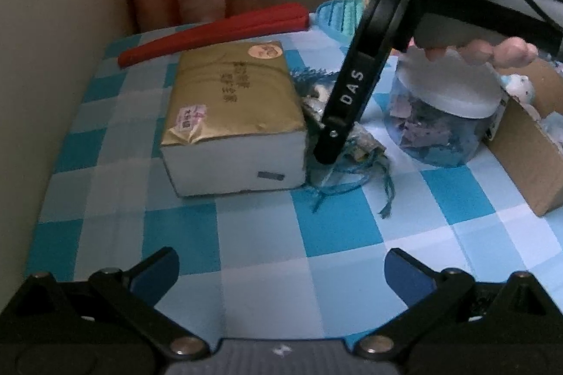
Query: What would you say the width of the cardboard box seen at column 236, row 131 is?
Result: About 8.9 centimetres across.
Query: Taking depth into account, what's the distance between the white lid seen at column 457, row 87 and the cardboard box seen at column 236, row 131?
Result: Roughly 16.8 centimetres in a straight line.
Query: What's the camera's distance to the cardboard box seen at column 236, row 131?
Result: About 19.4 centimetres from the camera.
